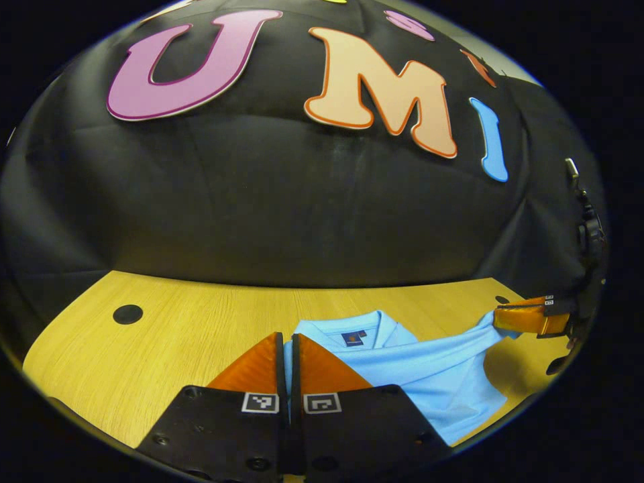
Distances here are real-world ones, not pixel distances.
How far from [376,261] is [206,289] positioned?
319 mm

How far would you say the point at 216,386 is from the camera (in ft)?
0.23

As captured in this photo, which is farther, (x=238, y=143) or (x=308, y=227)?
(x=308, y=227)

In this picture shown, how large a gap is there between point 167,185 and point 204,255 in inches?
5.75

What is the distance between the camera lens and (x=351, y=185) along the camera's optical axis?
0.33 m

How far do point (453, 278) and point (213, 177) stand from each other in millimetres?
608

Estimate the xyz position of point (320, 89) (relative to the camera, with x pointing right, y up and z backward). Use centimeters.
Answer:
(0.9, 27.3, -26.0)

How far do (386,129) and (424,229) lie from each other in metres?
0.23

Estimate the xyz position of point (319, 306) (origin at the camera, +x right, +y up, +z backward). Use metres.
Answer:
(-0.002, -0.123, -0.346)

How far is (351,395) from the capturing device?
0.07m

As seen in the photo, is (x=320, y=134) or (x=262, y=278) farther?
(x=262, y=278)

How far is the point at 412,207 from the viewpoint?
0.38 meters

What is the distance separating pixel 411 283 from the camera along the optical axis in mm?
457

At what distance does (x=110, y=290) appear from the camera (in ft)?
0.76

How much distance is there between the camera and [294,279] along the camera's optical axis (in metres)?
0.38

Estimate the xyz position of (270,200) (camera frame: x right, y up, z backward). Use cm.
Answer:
(-7.6, 7.1, -31.0)

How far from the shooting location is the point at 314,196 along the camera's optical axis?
12.81 inches

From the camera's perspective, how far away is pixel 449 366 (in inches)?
7.12

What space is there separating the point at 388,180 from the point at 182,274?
0.41 m

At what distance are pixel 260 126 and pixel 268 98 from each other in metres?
0.06

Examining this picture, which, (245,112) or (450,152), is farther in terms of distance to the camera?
(450,152)
